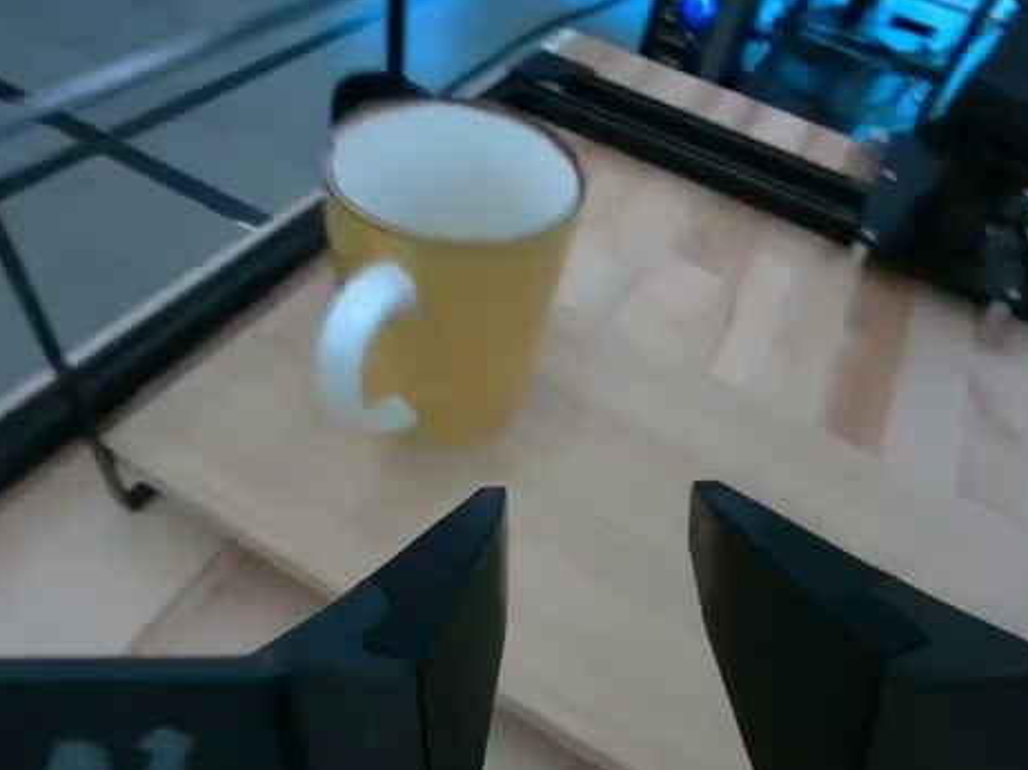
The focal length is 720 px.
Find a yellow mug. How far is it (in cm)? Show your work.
Pixel: (450, 179)
Edge pixels: (413, 432), (467, 102)
Apparent size = √((467 - 413)² + (432 - 102)²) = 334 px
Real size ≈ 13.2 cm
Distance = focal length · real size / apparent size = 720 · 13.2 / 334 = 28.5 cm
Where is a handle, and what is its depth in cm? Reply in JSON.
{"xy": [377, 294], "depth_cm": 22.3}
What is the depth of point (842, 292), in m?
0.53
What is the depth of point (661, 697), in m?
0.26
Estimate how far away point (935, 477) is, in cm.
42.4
